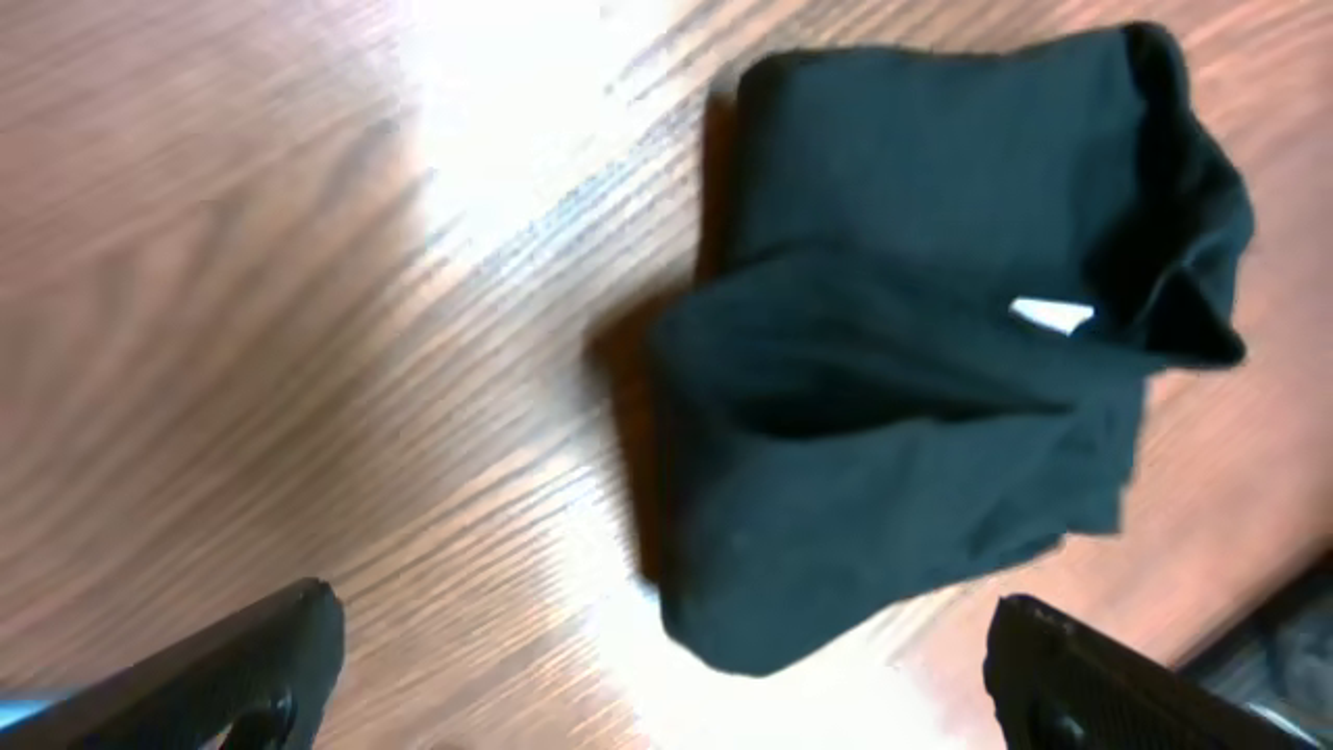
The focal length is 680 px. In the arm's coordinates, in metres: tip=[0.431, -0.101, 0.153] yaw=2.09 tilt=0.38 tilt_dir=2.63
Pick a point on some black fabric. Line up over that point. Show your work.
Black fabric: at (830, 332)
Spot straight below the gripper: (522, 358)
Error right in the image ≈ 0.101 m
Error up in the image ≈ 0.011 m
Image right, in the arm's axes = (cos(yaw), sin(yaw)) = (cos(2.09), sin(2.09)) = (-0.496, 0.868)
Image up, in the arm's axes = (-sin(yaw), cos(yaw)) = (-0.868, -0.496)
Move = error right · image right + error up · image up = 0.101 · (-0.496, 0.868) + 0.011 · (-0.868, -0.496) = (-0.060, 0.082) m
Target = tip + move = (0.431, -0.101) + (-0.060, 0.082) = (0.371, -0.019) m
Distance to move = √((-0.060)² + 0.082²) = 0.102 m
Lined up to begin with (within 0.02 m)? 0.102 ≥ 0.02, so no
